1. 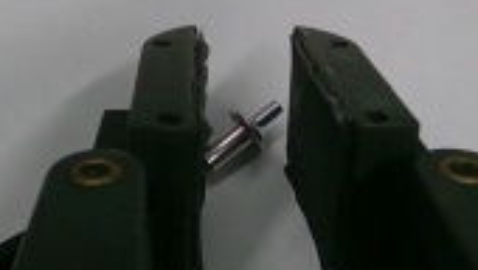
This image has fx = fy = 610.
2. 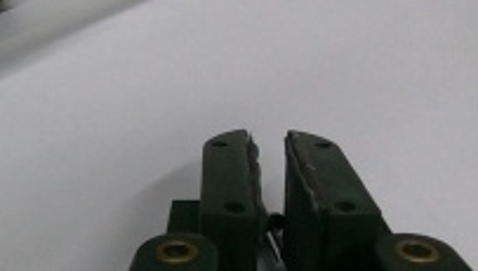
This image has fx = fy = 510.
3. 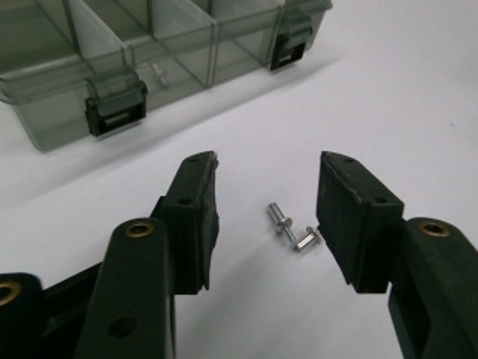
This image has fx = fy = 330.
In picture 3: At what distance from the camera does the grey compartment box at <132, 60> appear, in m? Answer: 0.141 metres
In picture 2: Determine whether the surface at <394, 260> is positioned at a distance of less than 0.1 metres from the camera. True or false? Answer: True
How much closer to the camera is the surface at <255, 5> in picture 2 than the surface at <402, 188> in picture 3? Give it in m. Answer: 0.023 metres
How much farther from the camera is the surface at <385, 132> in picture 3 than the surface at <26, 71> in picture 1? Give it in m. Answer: 0.089 metres
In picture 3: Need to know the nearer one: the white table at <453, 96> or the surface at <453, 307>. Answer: The surface at <453, 307>
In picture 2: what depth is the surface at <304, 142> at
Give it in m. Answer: 0.095 metres
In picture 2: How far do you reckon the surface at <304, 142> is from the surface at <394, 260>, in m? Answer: 0.033 metres
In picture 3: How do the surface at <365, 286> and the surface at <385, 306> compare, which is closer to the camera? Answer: The surface at <365, 286>
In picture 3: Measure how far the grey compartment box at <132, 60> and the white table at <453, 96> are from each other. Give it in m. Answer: 0.225 metres
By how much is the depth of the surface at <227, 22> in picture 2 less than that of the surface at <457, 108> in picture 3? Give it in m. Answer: 0.083 metres
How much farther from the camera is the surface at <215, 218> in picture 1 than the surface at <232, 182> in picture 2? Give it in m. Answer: 0.026 metres
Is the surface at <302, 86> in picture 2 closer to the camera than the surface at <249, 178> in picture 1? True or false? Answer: False
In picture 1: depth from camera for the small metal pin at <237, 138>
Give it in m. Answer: 0.109 metres
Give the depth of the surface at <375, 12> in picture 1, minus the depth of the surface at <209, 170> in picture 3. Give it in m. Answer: 0.041 metres
